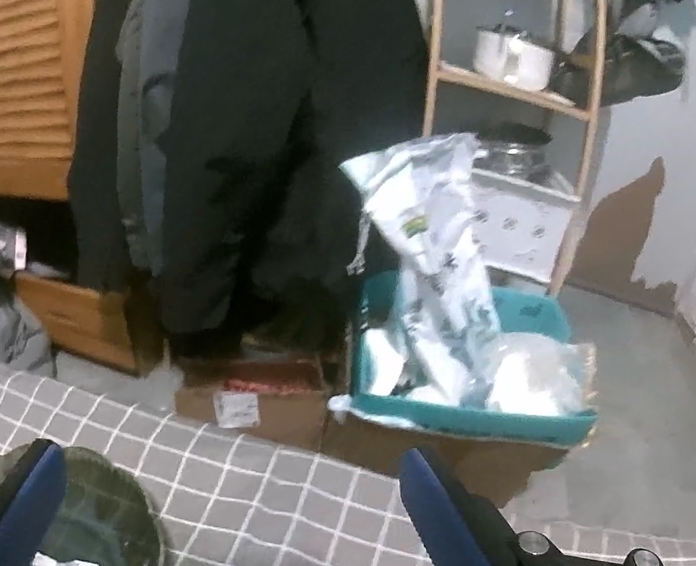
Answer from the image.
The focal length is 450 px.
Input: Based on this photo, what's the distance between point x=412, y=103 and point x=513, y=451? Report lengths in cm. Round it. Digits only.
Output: 55
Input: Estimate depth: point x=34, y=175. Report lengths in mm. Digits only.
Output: 685
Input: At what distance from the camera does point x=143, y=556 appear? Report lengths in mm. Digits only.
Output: 280
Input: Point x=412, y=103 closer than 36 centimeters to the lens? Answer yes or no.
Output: No.
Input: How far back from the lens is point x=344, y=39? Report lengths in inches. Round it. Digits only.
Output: 21
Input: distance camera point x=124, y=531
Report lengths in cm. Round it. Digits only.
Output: 30
